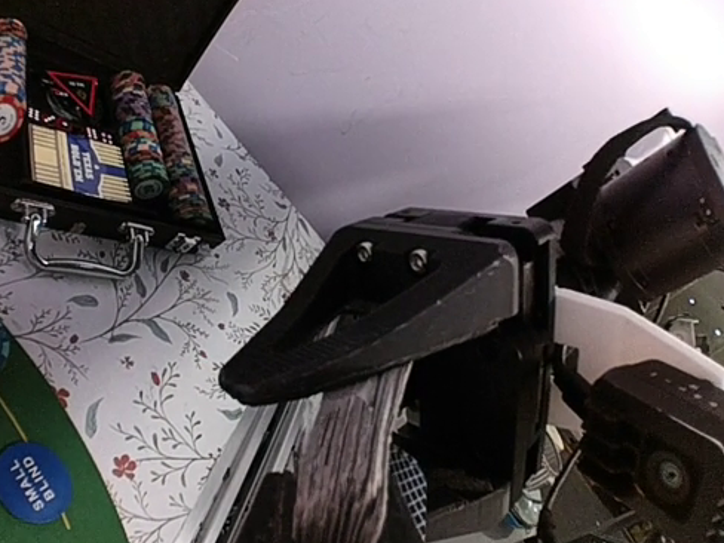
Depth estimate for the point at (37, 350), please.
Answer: 27.6 centimetres.
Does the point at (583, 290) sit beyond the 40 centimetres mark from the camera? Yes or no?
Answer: No.
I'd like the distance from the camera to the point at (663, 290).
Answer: 18.7 centimetres.
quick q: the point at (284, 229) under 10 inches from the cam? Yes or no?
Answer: No.
